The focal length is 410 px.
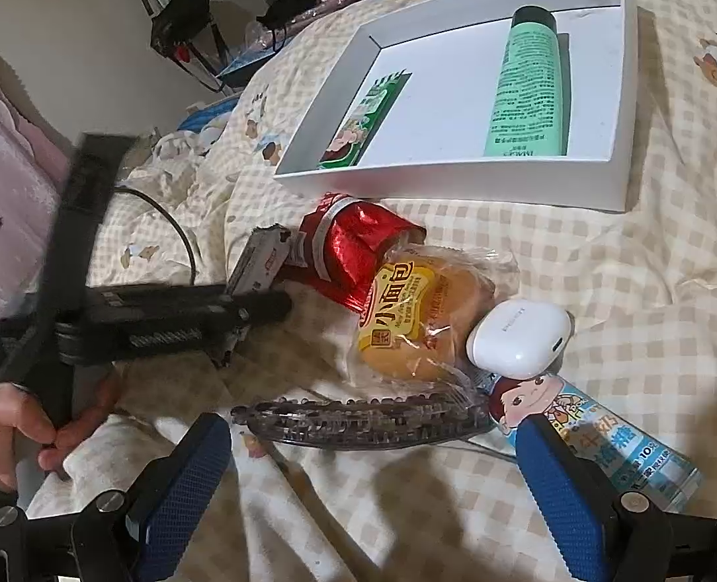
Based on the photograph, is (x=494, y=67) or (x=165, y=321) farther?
(x=494, y=67)

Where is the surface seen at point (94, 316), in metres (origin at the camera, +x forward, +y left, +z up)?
(0.158, 0.120, -0.011)

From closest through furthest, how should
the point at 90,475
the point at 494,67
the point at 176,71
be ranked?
the point at 90,475, the point at 494,67, the point at 176,71

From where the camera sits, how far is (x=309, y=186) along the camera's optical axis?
0.313 meters

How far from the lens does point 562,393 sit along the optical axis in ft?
0.493

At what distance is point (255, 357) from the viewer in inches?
9.26

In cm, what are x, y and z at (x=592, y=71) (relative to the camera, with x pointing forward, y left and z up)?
(19.7, -14.4, 13.9)

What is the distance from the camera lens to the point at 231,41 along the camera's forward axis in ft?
5.256

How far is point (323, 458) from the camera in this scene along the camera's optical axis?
168 millimetres

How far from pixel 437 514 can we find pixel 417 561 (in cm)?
1.9

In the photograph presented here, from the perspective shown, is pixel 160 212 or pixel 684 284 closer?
pixel 684 284

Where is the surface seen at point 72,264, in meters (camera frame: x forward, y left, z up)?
(0.151, 0.129, 0.013)

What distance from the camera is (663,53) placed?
0.191 meters

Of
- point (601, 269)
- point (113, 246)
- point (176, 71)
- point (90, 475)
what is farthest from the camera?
point (176, 71)

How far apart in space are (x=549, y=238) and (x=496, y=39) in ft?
0.628

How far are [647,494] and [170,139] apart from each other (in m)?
1.352

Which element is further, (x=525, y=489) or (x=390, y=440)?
(x=390, y=440)

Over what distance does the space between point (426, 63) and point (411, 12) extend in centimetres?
6.0

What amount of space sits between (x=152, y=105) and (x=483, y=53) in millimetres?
1632

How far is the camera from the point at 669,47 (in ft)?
0.618

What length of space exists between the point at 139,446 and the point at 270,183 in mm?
292

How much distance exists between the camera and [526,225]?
0.197m

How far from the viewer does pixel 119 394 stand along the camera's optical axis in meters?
0.197
